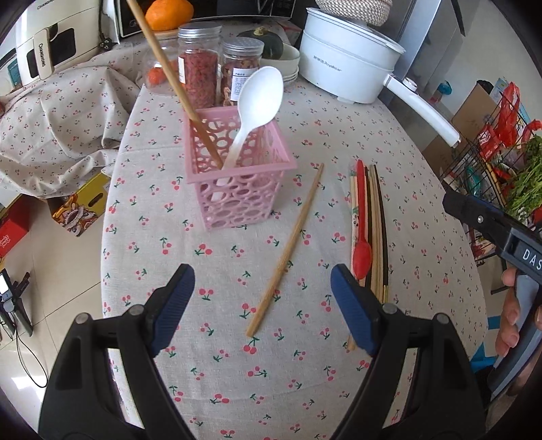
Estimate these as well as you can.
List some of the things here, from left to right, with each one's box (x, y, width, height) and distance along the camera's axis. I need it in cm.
1. glass jar: [142, 29, 36, 66]; 29.6 cm
2. glass jar: [178, 22, 44, 87]; 18.7 cm
3. pink plastic basket: [184, 107, 113, 123]; 16.6 cm
4. white spoon: [211, 66, 73, 135]; 14.9 cm
5. glass jar: [221, 37, 44, 69]; 22.3 cm
6. green pumpkin: [237, 27, 47, 33]; 29.1 cm
7. white bowl: [260, 44, 40, 34]; 30.0 cm
8. white electric pot: [299, 8, 161, 139]; 28.9 cm
9. red spoon: [353, 160, 19, 120]; 20.8 cm
10. wooden chopstick: [369, 167, 10, 133]; 20.8 cm

